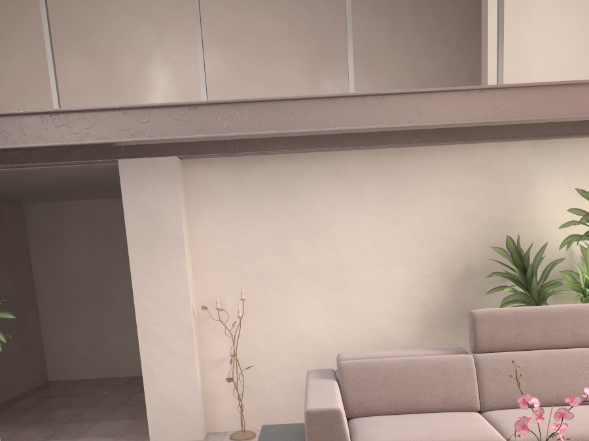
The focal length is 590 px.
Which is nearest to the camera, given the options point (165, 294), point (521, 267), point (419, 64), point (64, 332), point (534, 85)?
point (534, 85)

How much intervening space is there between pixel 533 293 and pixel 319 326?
1527mm

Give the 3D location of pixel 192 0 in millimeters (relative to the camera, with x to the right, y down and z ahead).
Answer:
(-963, -2017, 6394)

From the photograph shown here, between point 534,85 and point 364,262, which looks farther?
point 364,262

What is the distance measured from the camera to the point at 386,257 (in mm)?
4402

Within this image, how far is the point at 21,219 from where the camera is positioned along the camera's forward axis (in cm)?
688

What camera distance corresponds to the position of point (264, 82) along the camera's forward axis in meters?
6.33

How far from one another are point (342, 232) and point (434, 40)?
2.77m

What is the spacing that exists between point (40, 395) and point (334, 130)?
442 cm

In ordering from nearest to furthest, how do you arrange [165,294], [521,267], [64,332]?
[521,267] < [165,294] < [64,332]

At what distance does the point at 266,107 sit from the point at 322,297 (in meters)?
1.41

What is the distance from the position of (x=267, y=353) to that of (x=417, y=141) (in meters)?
1.87

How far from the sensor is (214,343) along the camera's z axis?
442 cm

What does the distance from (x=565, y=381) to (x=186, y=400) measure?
102 inches

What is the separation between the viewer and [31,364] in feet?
21.4

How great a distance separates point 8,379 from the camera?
602 centimetres

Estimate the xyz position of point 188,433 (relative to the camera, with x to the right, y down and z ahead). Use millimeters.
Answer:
(-800, 1553, 4211)

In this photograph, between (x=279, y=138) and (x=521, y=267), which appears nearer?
(x=521, y=267)

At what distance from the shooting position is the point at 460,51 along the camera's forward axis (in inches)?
247

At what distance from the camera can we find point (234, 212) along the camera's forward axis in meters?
4.46

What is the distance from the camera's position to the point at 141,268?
4.28 metres

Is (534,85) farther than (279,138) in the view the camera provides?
No

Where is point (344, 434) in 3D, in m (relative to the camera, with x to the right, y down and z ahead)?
(0.24, 1.02, 2.74)
